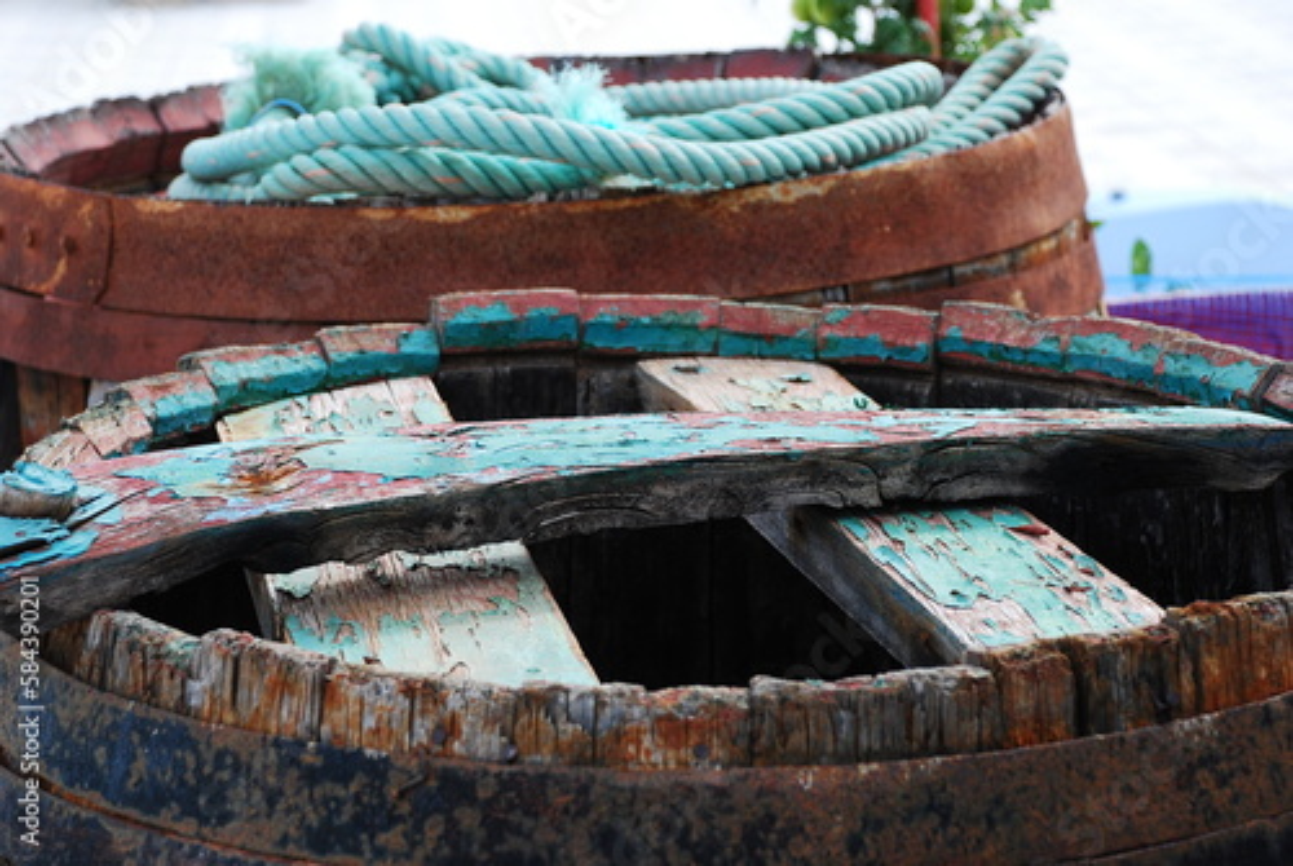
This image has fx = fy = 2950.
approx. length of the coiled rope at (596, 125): 58cm.
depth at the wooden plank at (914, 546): 127cm.
